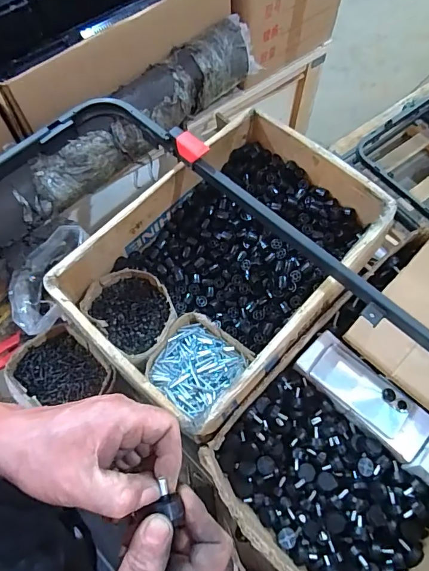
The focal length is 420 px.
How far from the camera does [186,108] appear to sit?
2.873 feet

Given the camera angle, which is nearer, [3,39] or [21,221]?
[21,221]

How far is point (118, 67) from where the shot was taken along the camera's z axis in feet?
2.650

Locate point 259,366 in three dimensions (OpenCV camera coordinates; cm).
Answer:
(6.6, 11.5, 61.5)

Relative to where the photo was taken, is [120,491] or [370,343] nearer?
[120,491]

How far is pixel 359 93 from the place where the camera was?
206.8cm

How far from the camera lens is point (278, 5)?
0.952 metres

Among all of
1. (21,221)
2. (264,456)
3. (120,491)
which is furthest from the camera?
(21,221)

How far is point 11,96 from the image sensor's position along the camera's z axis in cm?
74.3

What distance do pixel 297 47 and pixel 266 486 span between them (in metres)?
1.092

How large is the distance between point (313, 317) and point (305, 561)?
35.3cm

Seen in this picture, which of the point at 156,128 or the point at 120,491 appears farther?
the point at 156,128

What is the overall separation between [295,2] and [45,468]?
3.589 ft

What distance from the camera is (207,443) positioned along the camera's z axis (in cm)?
61.4

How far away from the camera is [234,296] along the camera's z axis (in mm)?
797

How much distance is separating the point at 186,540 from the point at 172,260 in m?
0.564

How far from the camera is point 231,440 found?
27.24 inches

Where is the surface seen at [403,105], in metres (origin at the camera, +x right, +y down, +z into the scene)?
(0.807, -0.769, 1.751)

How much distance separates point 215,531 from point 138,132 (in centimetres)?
69.5

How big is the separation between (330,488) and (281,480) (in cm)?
7.7

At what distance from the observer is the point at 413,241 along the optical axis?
2.469ft

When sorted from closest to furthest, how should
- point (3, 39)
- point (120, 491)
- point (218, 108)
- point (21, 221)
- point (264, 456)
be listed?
1. point (120, 491)
2. point (264, 456)
3. point (21, 221)
4. point (3, 39)
5. point (218, 108)

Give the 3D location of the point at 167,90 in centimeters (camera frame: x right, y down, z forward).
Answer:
(-9.0, -38.9, 82.7)
